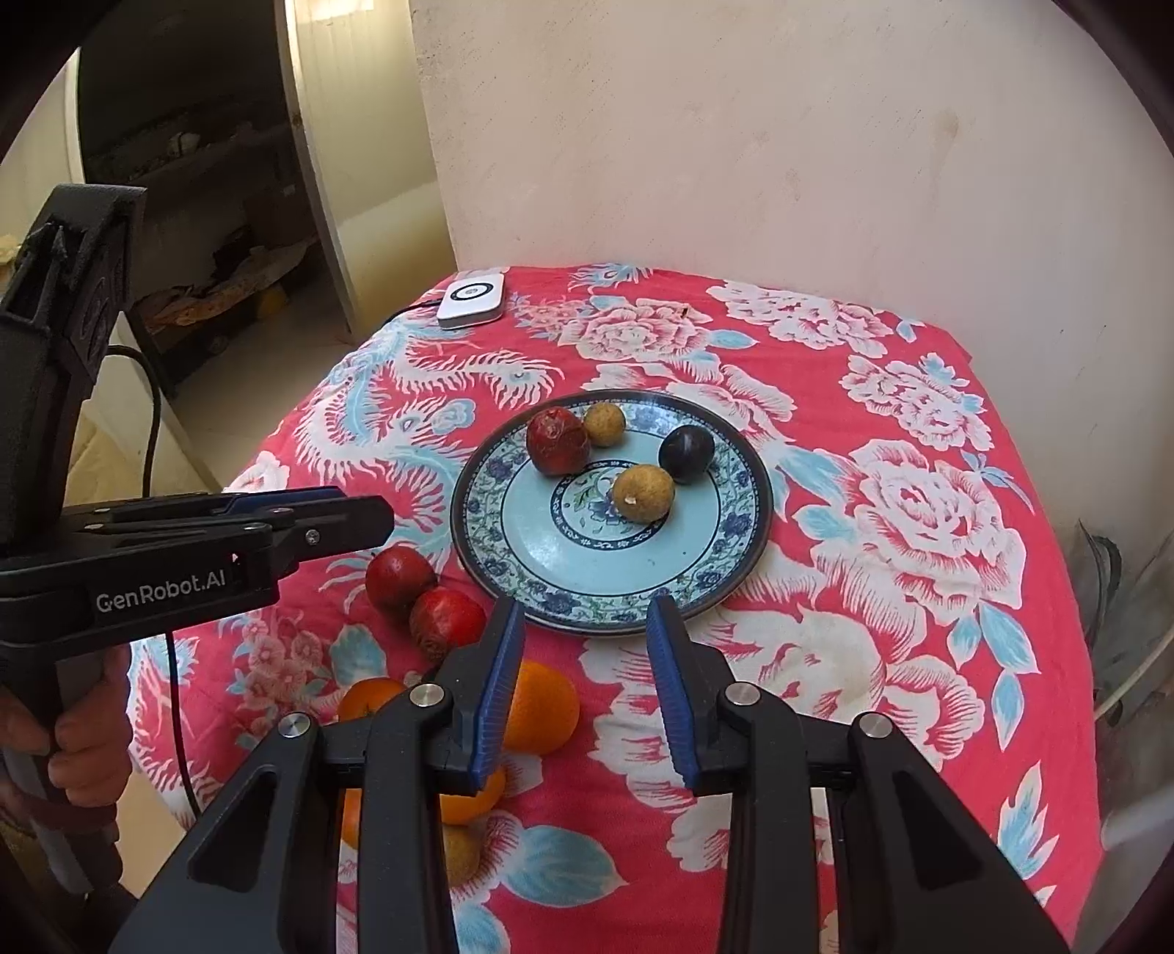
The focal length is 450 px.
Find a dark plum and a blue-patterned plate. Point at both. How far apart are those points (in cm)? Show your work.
Dark plum: at (686, 453), depth ≈ 20.5 cm
Blue-patterned plate: at (543, 557), depth ≈ 19.7 cm
Offset across the image ≈ 8.0 cm
Depth offset = 20.5 - 19.7 = 0.8 cm
Straight-line distance = √(offset across the image² + depth offset²) = √(8.0² + 0.8²) = 8.0 cm
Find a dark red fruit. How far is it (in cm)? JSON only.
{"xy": [557, 439], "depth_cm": 21.2}
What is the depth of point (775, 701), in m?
0.07
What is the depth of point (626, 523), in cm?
20.5
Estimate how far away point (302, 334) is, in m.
1.83
